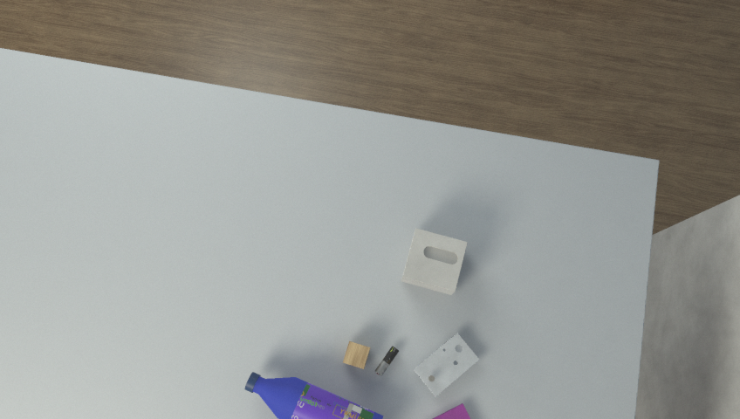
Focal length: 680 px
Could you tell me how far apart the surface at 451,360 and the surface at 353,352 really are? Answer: 0.160 meters
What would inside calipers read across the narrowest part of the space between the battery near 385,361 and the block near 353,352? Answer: 0.017 meters
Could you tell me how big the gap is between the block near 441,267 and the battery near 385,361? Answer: 0.108 meters
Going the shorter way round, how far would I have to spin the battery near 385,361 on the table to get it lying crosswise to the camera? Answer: 54°
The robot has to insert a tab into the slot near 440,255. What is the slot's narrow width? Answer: 0.020 meters
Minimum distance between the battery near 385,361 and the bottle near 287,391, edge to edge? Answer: 0.058 meters
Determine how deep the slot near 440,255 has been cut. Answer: 0.006 meters
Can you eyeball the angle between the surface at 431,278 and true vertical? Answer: 90°
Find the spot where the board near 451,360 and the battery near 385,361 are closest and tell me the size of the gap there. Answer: 0.036 meters
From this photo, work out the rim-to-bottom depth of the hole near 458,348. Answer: 0.003 meters
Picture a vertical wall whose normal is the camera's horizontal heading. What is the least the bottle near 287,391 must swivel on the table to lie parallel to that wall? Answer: 23°
